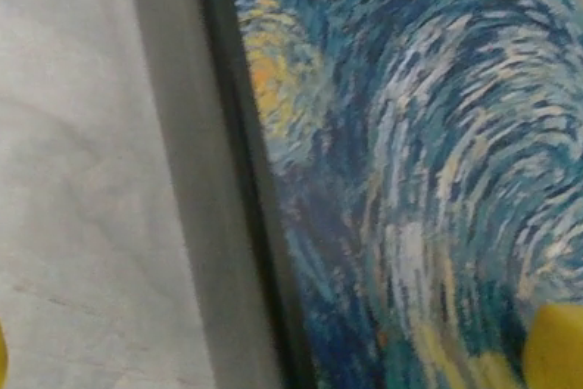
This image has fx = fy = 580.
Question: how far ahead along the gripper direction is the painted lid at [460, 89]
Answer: 1.9 centimetres forward.

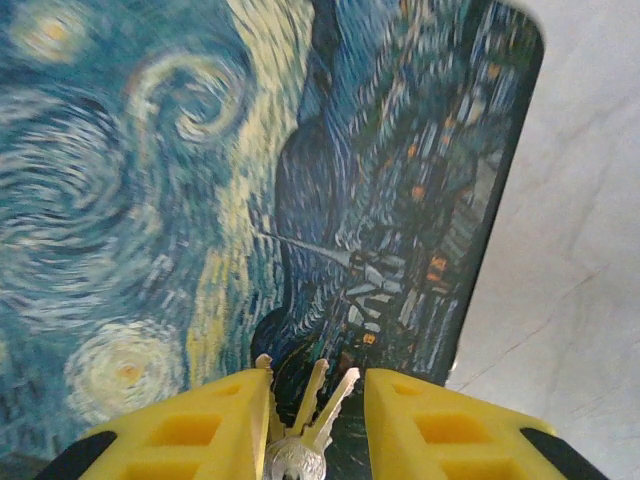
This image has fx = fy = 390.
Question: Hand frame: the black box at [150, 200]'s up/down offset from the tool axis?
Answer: It's 3.3 centimetres up.

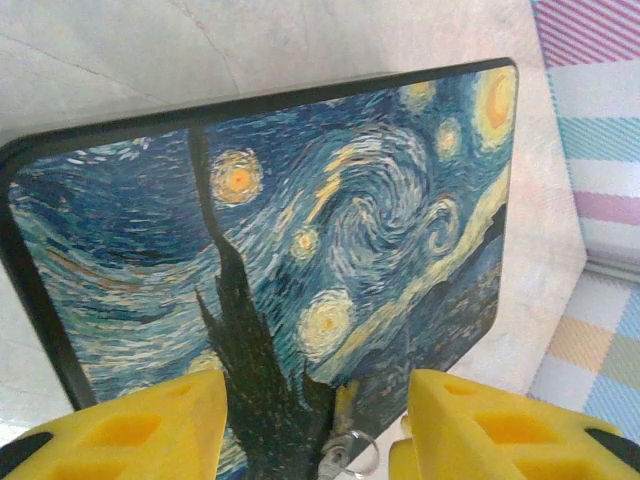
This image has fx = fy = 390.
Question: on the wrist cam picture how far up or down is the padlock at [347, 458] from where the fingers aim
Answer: 11.0 centimetres down in the wrist view.

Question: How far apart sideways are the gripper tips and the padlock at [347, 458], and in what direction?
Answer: Looks like 1.6 centimetres right.

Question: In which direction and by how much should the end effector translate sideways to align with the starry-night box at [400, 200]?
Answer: 3.8 centimetres right, approximately.

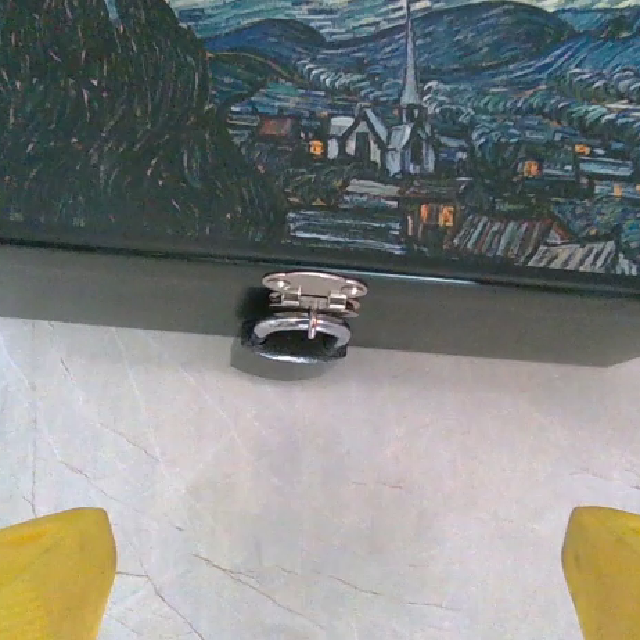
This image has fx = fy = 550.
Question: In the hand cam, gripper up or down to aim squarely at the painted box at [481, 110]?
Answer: The answer is up.

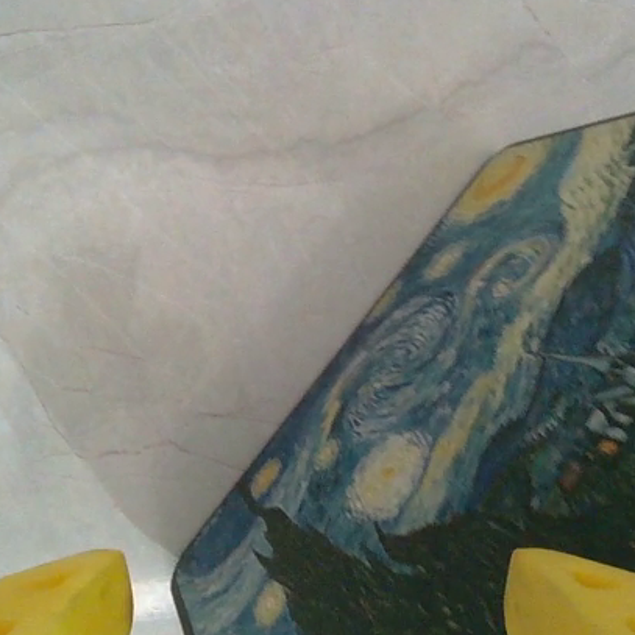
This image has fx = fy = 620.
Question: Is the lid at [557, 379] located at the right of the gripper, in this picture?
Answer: Yes.

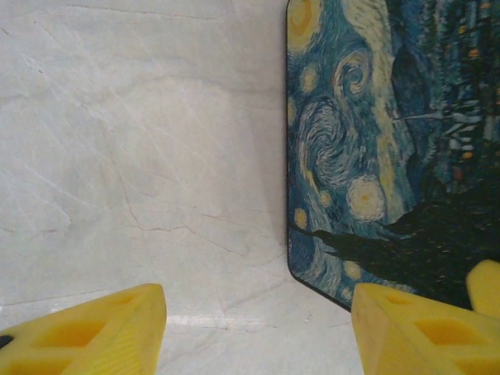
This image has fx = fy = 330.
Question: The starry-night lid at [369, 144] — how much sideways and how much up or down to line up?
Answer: I'd say 7.0 centimetres right and 0.3 centimetres up.

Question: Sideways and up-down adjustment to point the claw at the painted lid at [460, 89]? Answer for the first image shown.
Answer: It needs 3.2 centimetres right and 3.5 centimetres up.

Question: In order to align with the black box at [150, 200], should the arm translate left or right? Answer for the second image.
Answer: Should be left.

